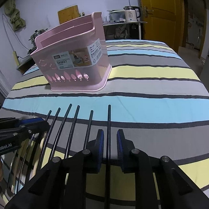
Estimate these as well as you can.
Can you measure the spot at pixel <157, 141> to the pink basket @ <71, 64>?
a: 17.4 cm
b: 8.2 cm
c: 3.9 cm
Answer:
a
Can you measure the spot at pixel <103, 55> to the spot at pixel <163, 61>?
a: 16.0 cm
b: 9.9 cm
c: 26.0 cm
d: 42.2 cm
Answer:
a
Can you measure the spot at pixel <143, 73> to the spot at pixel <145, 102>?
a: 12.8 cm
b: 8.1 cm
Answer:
b
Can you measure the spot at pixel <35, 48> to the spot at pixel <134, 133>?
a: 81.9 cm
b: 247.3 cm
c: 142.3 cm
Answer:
c
